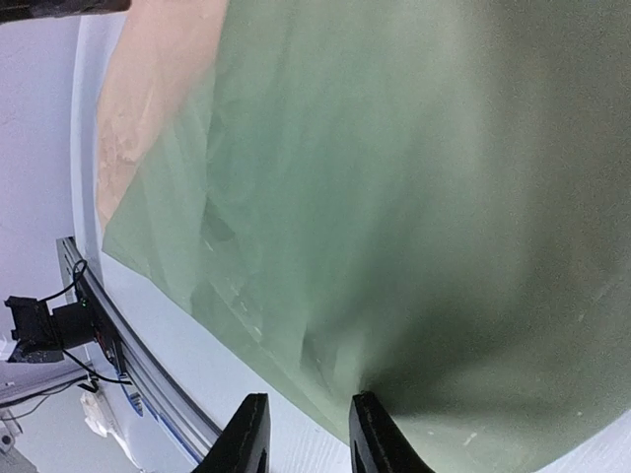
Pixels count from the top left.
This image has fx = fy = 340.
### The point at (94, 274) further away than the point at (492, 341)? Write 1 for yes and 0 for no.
1

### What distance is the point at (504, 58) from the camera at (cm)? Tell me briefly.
Close to 8.0 cm.

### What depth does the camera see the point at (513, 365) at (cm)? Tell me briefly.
It's roughly 9.3 cm from the lens.

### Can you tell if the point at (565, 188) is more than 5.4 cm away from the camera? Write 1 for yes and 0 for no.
1

